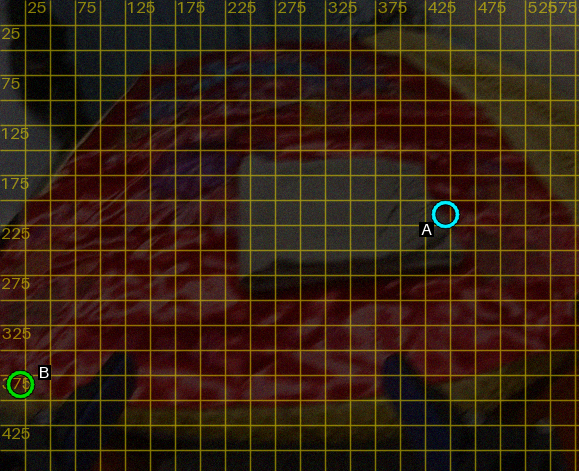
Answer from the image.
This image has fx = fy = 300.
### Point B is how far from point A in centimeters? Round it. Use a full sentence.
The real-world distance between point A and point B is approximately 65 cm.

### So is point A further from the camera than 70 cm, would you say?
No.

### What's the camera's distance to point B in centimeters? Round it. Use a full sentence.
The z-distance from the camera to point B is 22 cm.

